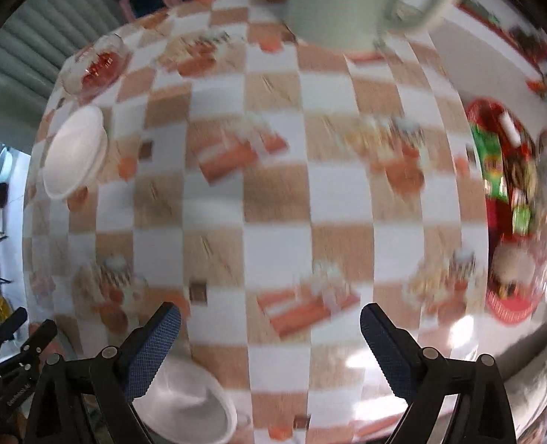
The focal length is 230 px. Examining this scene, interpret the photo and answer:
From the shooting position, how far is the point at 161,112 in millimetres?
244

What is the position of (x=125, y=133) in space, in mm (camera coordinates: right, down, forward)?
(-195, -123, 244)

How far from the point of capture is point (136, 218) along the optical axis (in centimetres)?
23.3

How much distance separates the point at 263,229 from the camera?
228 mm

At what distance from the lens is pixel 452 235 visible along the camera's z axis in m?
0.222

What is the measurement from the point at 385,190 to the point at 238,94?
0.659ft

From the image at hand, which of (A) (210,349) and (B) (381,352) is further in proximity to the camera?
(A) (210,349)

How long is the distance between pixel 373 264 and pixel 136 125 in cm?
33.1

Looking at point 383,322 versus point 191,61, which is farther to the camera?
point 191,61

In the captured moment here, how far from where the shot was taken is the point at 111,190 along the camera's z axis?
0.237 m

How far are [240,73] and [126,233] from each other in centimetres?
24.0

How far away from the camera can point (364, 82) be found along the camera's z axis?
0.242m

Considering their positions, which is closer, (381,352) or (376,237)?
(381,352)

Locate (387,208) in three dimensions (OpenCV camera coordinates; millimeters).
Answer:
(123, -17, 227)

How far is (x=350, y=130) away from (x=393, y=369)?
0.237 m

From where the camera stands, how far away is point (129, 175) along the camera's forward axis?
0.780 ft

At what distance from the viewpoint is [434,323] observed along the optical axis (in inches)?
8.39

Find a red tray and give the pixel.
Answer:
(506,208)
